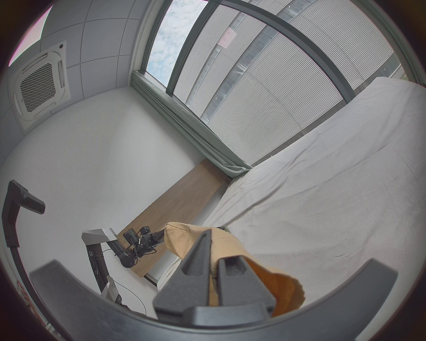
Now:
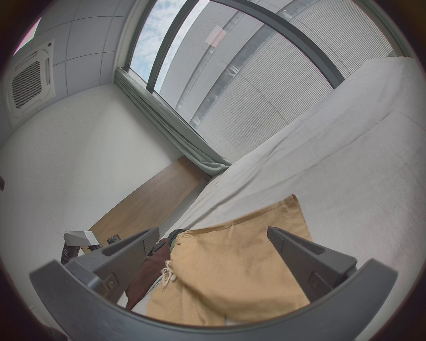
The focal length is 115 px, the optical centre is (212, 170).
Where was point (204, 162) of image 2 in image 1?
[226, 165]
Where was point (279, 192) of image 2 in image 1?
[307, 197]
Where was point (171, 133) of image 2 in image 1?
[194, 137]
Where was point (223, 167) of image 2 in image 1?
[244, 170]
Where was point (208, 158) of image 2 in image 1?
[230, 162]
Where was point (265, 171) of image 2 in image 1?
[292, 179]
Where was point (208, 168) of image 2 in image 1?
[231, 171]
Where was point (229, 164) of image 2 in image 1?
[250, 167]
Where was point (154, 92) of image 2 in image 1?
[173, 96]
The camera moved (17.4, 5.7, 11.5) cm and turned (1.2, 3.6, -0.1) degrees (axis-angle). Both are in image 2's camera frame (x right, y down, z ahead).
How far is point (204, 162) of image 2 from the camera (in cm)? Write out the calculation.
Same point in image 1: (226, 165)
Lens distortion: small
With the camera's turn undone = (226, 165) rotated by (-1.2, -3.6, 0.1) degrees = (219, 167)
Parallax in x = 219 - 204 = 15 px
Pixels from centre = 219 - 212 = 7 px
Depth = (focal length · move right - pixels from centre · move ahead) / parallax = (115 · 17.4 - 7 · 11.5) / 15 = (2001 - 80.5) / 15 = 1920.5 / 15 = 128.0 cm
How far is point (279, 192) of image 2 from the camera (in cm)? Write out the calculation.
Same point in image 1: (307, 197)
Lens distortion: too large to triangulate
Estimated depth ≈ 28.8 cm
